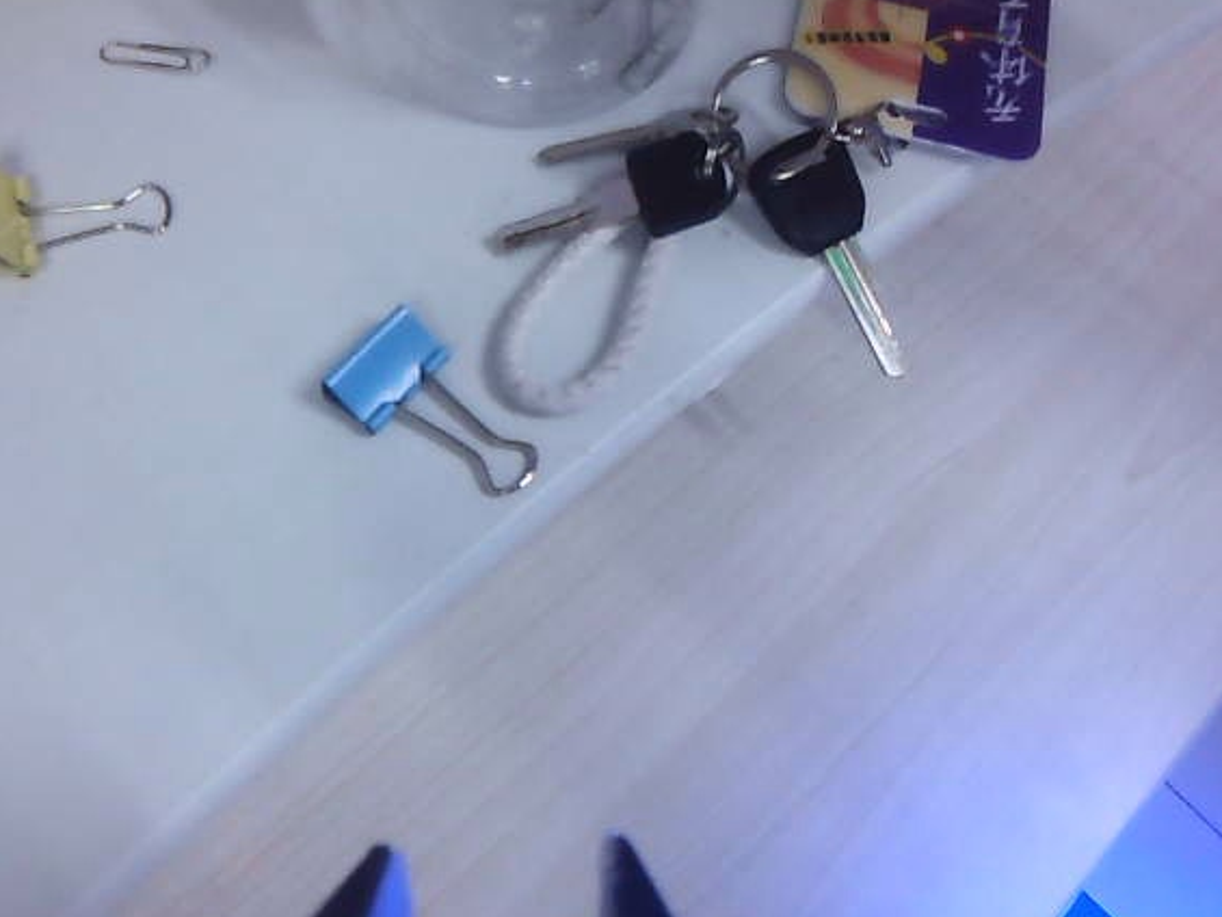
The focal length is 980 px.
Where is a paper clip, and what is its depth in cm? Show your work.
Position in the image: (158, 57)
Edges: (100, 52), (210, 61)
Span in pixels = √((210 - 100)² + (61 - 52)²) = 110 px
True span ≈ 2.7 cm
Distance = focal length · true span / span in pixels = 980 · 2.7 / 110 = 24.1 cm
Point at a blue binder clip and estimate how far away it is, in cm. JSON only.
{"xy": [383, 368], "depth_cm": 21.4}
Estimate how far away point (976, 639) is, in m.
0.274
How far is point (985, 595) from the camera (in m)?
0.279
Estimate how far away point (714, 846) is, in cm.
24.8
